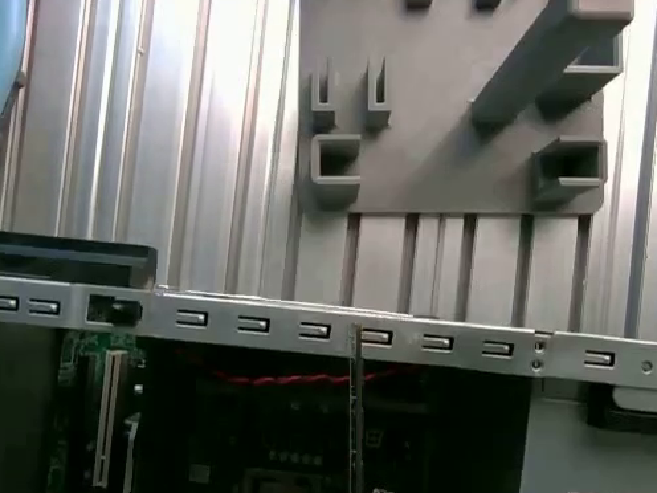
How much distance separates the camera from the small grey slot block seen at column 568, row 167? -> Relative to the camera, the small grey slot block seen at column 568, row 167 sits at a depth of 331 mm.
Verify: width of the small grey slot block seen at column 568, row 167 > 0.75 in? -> Yes
